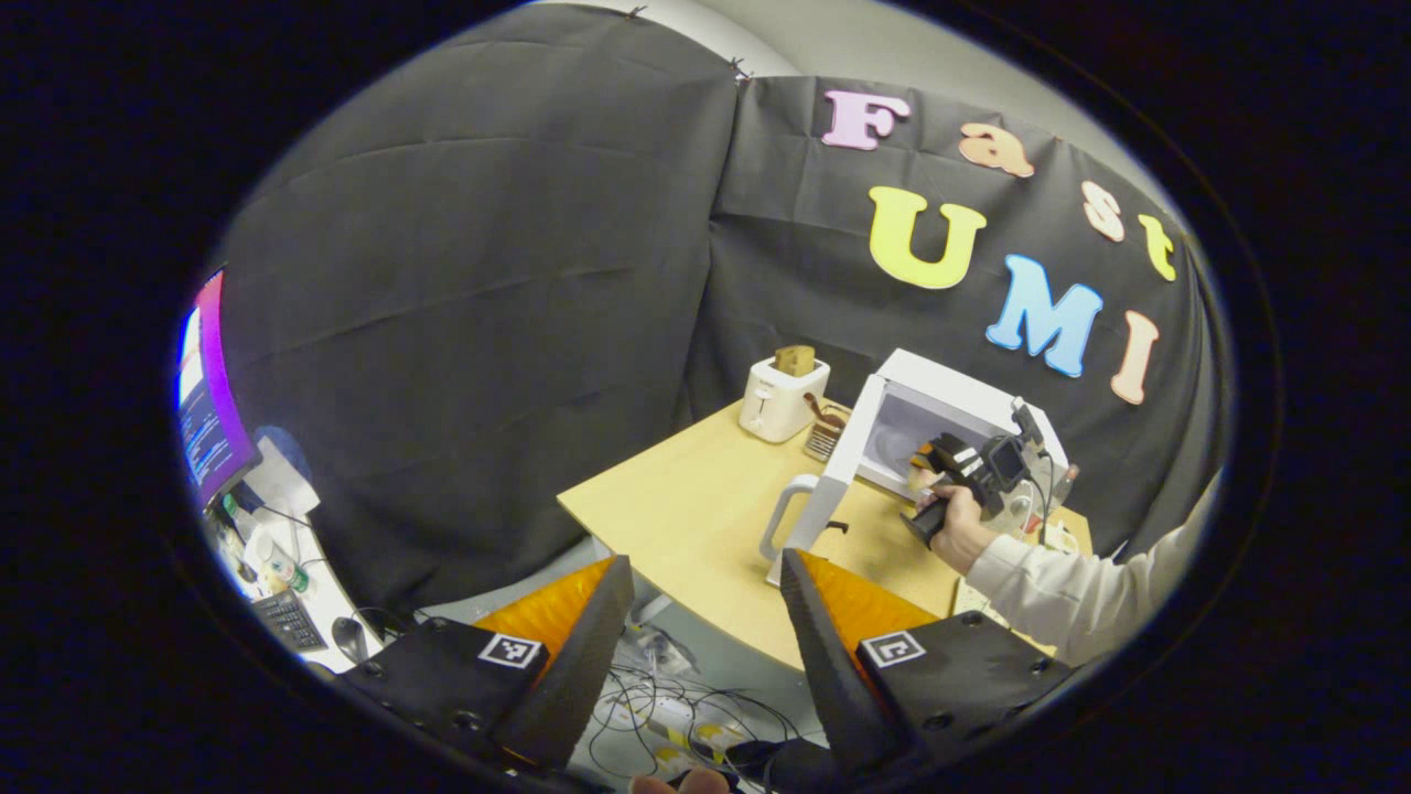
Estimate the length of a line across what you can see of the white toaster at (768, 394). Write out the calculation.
Physical size ≈ 15.2 cm
Endpoints: (745, 388), (808, 405)
Apparent size = sqrt((808 - 745)^2 + (405 - 388)^2) = 65 px
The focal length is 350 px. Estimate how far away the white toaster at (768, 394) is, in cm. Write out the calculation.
Distance = focal length * physical size / apparent size = 350 * 15.2 / 65 = 81.8 cm
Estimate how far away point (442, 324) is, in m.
0.581
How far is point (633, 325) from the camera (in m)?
1.010
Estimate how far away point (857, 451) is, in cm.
38.5
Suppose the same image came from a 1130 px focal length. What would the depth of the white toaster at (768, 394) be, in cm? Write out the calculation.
Distance = focal length * physical size / apparent size = 1130 * 15.2 / 65 = 264.2 cm
